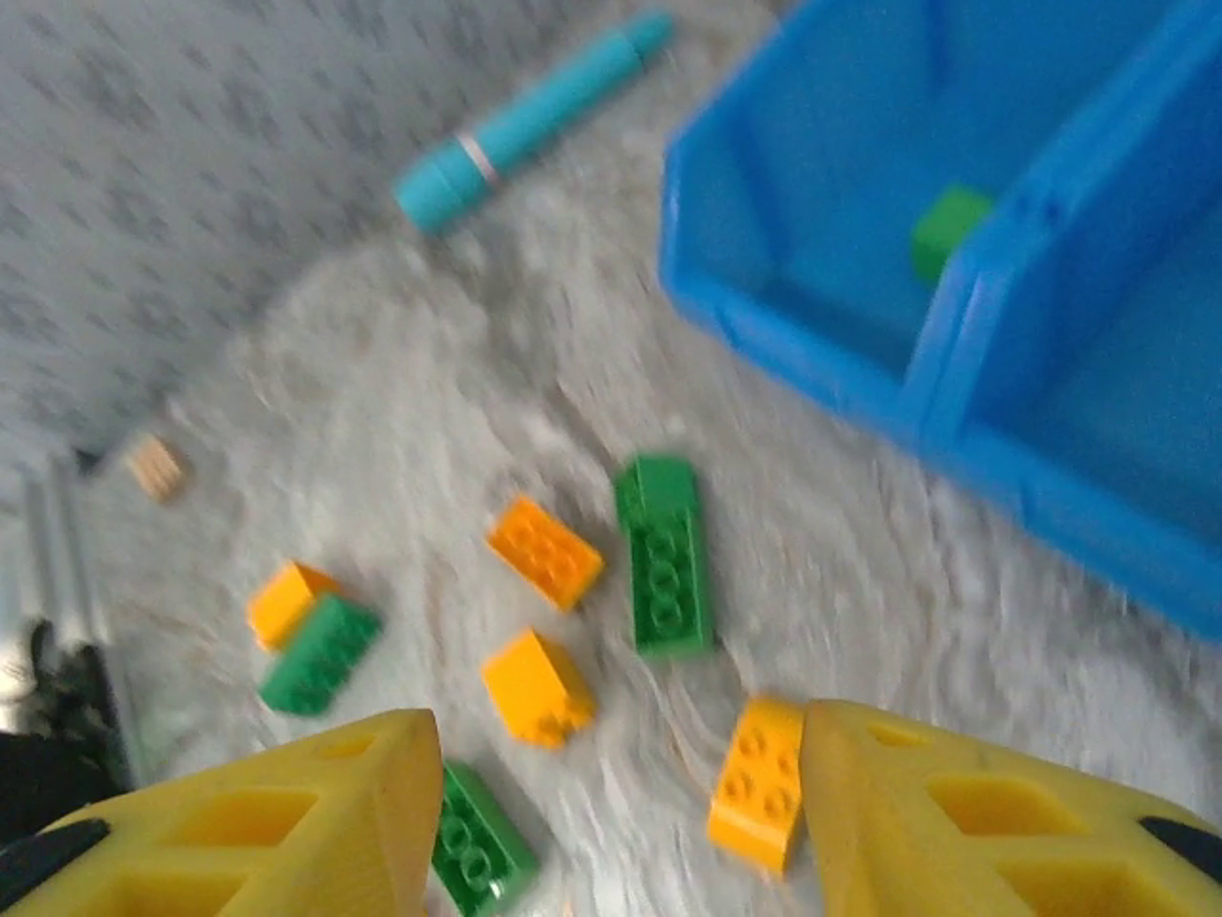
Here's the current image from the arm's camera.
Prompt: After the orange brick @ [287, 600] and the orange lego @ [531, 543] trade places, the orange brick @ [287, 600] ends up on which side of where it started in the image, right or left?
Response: right

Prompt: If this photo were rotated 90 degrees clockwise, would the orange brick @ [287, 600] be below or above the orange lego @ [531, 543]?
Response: above

